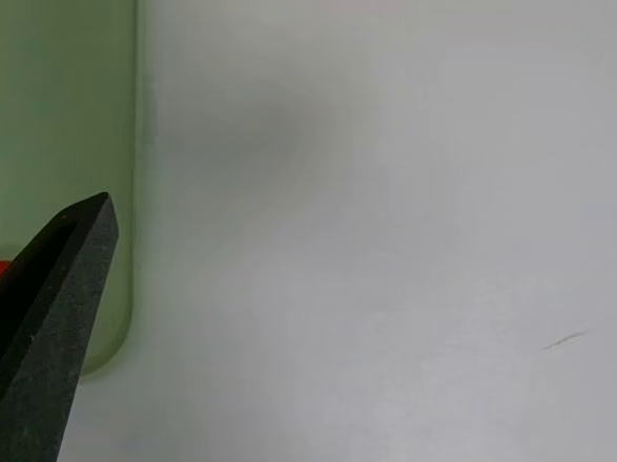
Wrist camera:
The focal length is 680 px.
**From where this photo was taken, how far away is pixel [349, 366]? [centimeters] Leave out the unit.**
31.7

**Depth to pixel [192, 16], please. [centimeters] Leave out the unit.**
32.2

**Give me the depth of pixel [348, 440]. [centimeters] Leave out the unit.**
31.6

